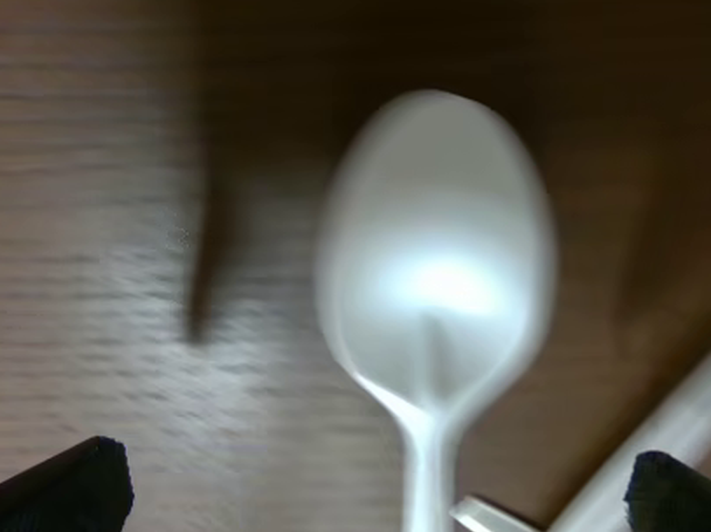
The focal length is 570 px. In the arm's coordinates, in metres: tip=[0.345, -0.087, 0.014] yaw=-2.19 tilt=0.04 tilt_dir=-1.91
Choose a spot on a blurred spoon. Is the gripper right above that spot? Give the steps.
Blurred spoon: at (432, 302)
Going straight down, the gripper lands at: (368, 394)
Offset right in the image ≈ 0.012 m
Offset up in the image ≈ 0.025 m
Image right, in the arm's axes = (cos(yaw), sin(yaw)) = (cos(-2.19), sin(-2.19)) = (-0.580, -0.814)
Image up, in the arm's axes = (-sin(yaw), cos(yaw)) = (0.814, -0.580)
Move = offset right * image right + offset up * image up = 0.012 * (-0.580, -0.814) + 0.025 * (0.814, -0.580) = (0.013, -0.024) m
Target = tip + move = (0.345, -0.087) + (0.013, -0.024) = (0.358, -0.111) m
Distance to move = sqrt(0.013^2 + (-0.024)^2) = 0.027 m
Lined up (within 0.02 m)? 0.027 >= 0.02, so no
